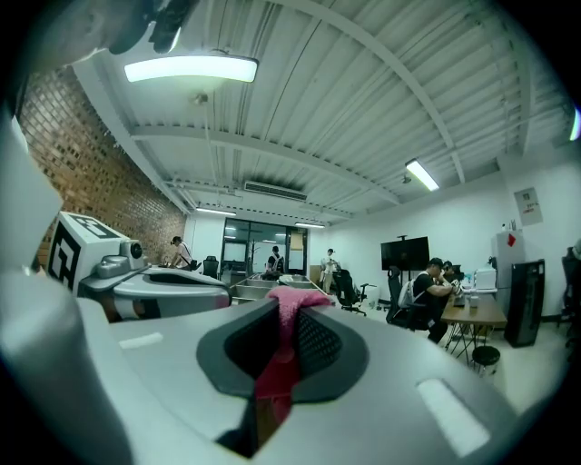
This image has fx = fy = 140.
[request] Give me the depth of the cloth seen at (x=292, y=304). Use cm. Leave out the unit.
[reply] 8.8
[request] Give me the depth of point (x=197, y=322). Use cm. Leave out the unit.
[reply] 5.4
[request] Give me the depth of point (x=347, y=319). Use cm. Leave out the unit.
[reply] 6.6
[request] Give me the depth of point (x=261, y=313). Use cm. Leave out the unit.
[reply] 7.3
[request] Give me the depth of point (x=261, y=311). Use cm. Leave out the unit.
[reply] 7.5
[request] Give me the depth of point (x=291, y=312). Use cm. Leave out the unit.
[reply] 8.6
